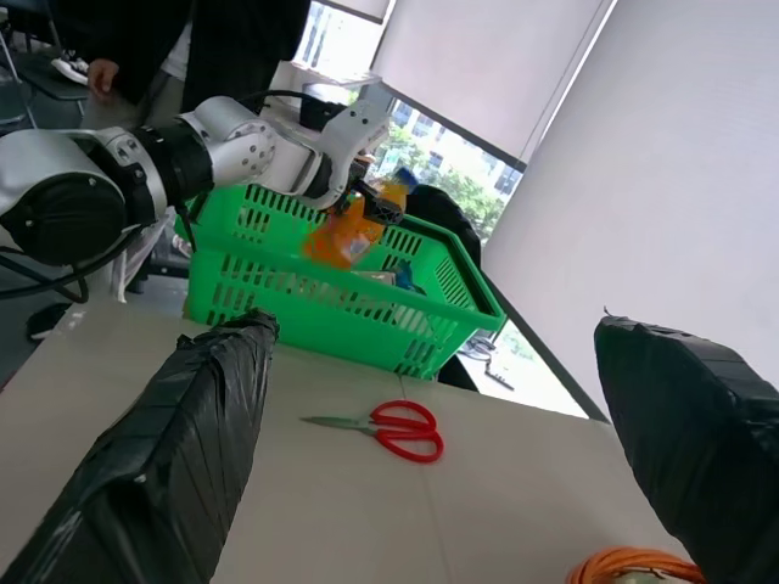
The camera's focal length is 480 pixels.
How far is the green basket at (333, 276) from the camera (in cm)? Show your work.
Physical size ≈ 35.8 cm
Opposite edges: (196, 241), (502, 320)
Size in the image = √((502 - 196)² + (320 - 241)²) = 316 px
Depth = focal length · physical size / size in the image = 480 · 35.8 / 316 = 54.4 cm
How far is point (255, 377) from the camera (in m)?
0.090
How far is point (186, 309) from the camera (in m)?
0.540
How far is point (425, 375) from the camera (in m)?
0.626
